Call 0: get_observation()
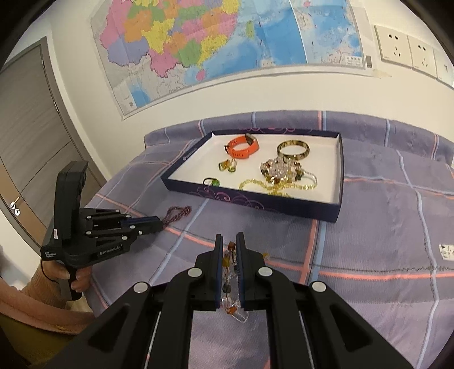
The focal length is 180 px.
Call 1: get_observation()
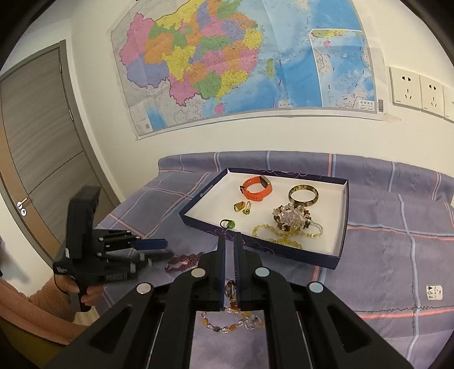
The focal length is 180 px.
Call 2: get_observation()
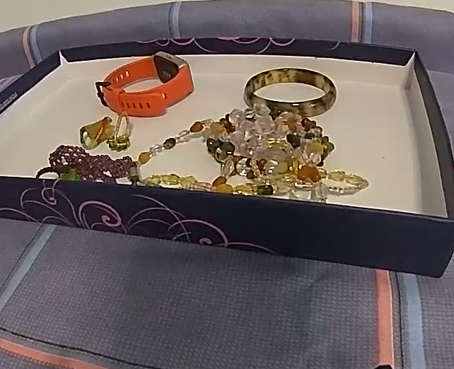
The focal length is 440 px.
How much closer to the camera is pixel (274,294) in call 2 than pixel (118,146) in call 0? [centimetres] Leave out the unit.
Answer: 71.1
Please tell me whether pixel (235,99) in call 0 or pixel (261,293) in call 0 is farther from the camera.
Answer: pixel (235,99) in call 0
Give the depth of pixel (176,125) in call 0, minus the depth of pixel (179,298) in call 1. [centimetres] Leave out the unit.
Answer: 48.6
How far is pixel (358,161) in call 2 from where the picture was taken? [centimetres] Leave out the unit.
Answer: 23.2
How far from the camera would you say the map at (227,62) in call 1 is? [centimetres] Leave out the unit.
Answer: 34.9
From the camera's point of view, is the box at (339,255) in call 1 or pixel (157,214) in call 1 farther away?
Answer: pixel (157,214) in call 1
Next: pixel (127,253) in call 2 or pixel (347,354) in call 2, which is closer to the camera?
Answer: pixel (347,354) in call 2
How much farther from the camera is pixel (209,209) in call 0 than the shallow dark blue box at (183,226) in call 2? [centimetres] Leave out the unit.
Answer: 7.1
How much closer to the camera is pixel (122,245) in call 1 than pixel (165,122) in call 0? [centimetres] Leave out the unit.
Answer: 34.4
